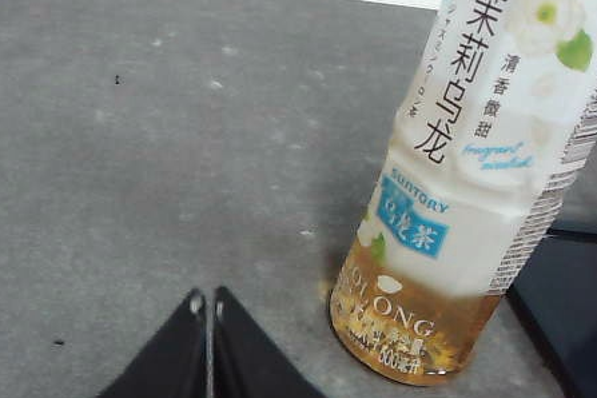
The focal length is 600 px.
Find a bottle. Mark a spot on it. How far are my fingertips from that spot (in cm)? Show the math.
Where the fingertips would meet: pixel (215, 306), depth ≈ 12.3 cm
Bottle: pixel (522, 74), depth ≈ 17.9 cm
Forward = object depth - fingertip depth = 17.9 - 12.3 = 5.6 cm
Right of the fingertips ≈ 9.1 cm
Down from the fingertips ≈ -5.5 cm
Straight-line distance = sqrt(forward^2 + right^2 + down^2) = sqrt(5.6^2 + 9.1^2 + (-5.5)^2) = 12.0 cm
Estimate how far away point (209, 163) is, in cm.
38.3
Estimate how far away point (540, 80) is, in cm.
17.7
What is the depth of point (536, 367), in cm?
27.5
